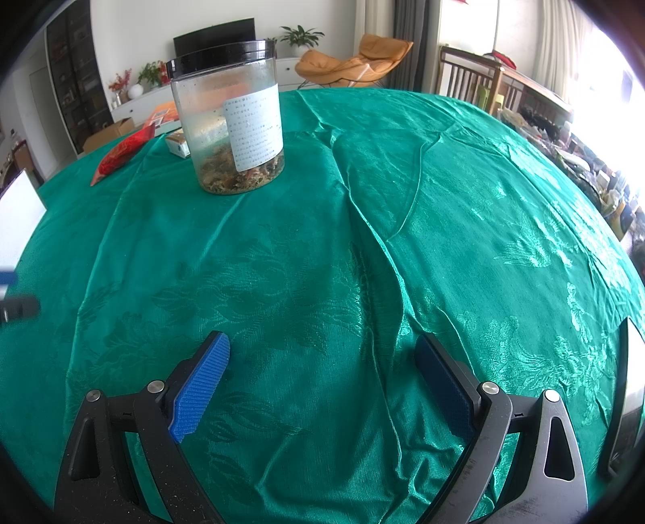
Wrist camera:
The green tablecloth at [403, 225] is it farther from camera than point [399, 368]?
Yes

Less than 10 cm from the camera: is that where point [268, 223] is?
No

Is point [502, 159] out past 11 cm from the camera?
Yes

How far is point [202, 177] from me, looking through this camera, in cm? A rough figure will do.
Approximately 18 cm

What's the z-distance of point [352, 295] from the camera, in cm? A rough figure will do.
Approximately 13 cm

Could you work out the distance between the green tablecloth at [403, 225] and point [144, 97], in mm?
Approximately 3016 mm

